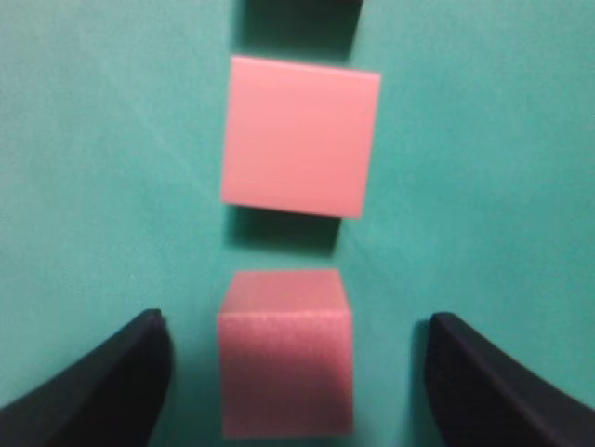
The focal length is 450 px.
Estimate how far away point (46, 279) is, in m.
0.129
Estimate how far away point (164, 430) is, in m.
0.137
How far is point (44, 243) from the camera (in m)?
0.127
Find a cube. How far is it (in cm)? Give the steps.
Pixel: (287, 372)
Edge pixels: (220, 355), (351, 352)
Size in pixels = sqrt((351 - 220)^2 + (355 - 352)^2) = 131 px
Actual size ≈ 2.9 cm
Distance from the camera = focal length * actual size / size in pixels = 450 * 2.9 / 131 = 10.0 cm
